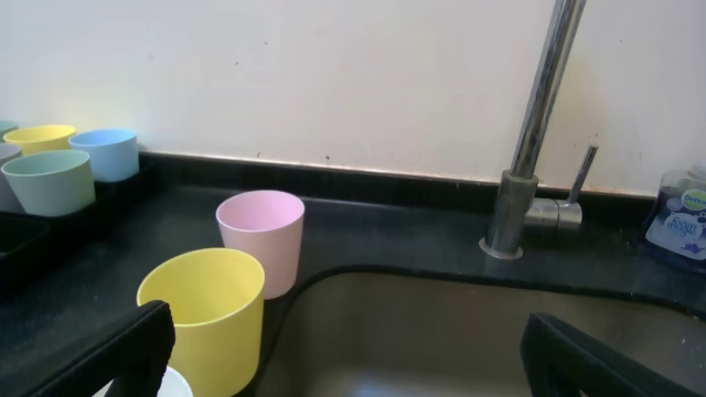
How far is the pink cup located at <260, 214> from where the fingertips are? Answer in a sentence.
Answer: The gap from the gripper tips to the pink cup located at <260, 214> is around 263 millimetres.
For alignment with the faucet, is a rightward move of the end effector required?
Answer: Yes.
Find the depth of the faucet. Answer in a sentence.
Answer: From where the picture was taken, the faucet is about 370 millimetres away.
What is the distance that the fingertips are from the yellow cup located at <210, 281>? Answer in a sentence.
Answer: The gap from the gripper tips to the yellow cup located at <210, 281> is around 195 millimetres.
